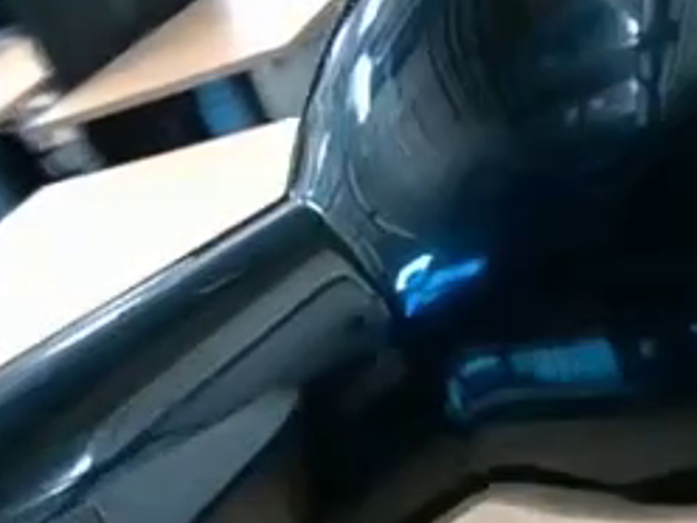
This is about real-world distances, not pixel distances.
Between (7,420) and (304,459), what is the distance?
34 millimetres

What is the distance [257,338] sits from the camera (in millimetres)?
107

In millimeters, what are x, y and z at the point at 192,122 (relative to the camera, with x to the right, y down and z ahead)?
(-395, -359, 2422)

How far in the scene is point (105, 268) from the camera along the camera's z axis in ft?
3.950

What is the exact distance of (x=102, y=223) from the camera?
4.543 feet

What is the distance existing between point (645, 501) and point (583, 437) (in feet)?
0.047

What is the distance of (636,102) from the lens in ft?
0.325

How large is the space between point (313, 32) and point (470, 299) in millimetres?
2223

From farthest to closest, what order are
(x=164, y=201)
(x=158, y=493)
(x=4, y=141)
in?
(x=4, y=141) → (x=164, y=201) → (x=158, y=493)

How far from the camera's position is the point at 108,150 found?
248.5 cm

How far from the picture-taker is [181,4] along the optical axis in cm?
308.3

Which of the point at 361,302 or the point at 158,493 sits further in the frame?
the point at 361,302

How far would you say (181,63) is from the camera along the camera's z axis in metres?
2.421

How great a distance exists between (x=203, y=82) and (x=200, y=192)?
0.995 meters

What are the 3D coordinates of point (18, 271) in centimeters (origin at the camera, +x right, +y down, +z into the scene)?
(-46.0, 1.5, 134.2)

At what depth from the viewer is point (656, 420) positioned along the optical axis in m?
0.102

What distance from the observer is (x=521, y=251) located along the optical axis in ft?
0.333

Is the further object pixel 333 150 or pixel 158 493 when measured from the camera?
pixel 333 150

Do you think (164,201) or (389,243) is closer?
(389,243)

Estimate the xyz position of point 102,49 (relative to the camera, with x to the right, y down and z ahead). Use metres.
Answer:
(-0.702, -0.614, 2.741)

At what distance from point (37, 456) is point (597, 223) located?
67 mm

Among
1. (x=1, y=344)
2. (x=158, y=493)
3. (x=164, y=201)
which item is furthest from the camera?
(x=164, y=201)

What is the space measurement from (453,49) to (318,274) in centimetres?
3.1
